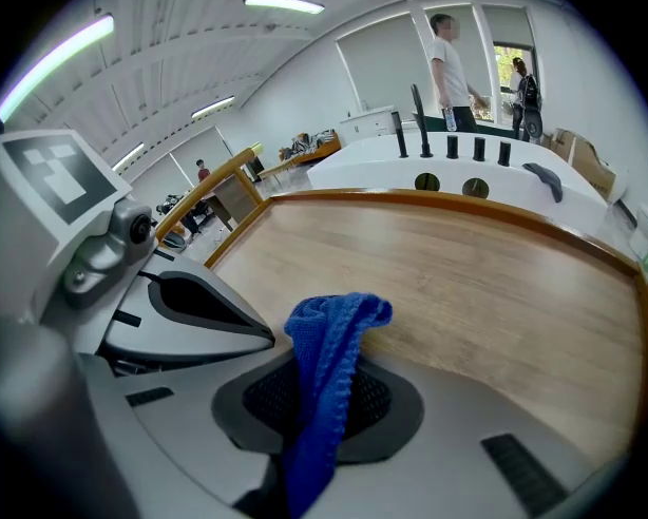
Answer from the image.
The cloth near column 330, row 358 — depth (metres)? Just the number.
0.07

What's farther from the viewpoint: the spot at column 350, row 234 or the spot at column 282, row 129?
spot at column 282, row 129

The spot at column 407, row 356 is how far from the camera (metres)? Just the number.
0.09

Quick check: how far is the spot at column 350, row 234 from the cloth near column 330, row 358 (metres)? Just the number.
0.14

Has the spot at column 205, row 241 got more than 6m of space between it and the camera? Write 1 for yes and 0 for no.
0

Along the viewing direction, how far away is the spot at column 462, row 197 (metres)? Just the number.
0.14

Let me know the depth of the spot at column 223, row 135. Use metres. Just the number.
3.94

